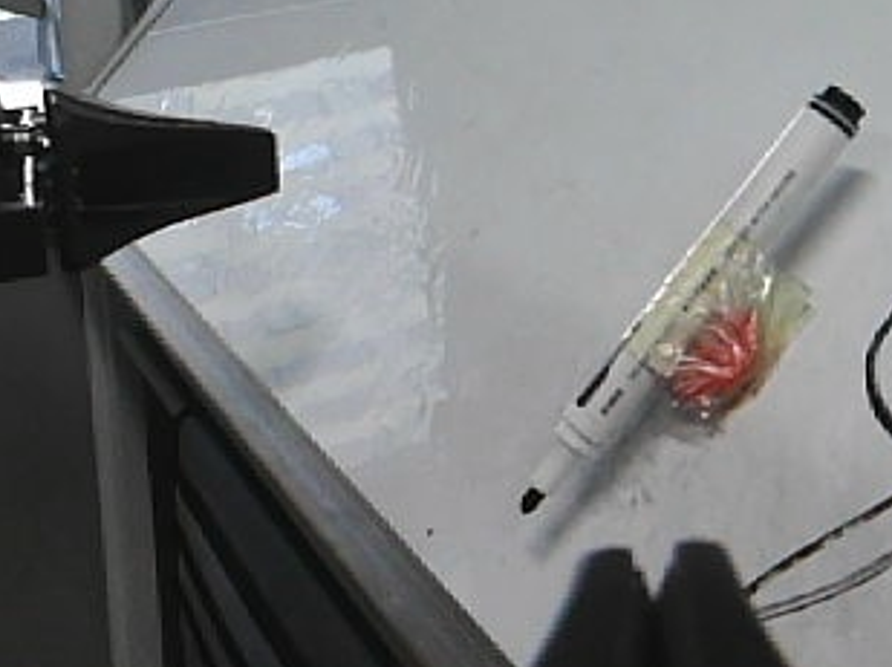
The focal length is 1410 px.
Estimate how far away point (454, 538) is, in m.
0.41
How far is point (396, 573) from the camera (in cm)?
42.0
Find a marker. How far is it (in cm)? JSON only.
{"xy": [766, 206], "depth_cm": 36.8}
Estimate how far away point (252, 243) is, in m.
0.62
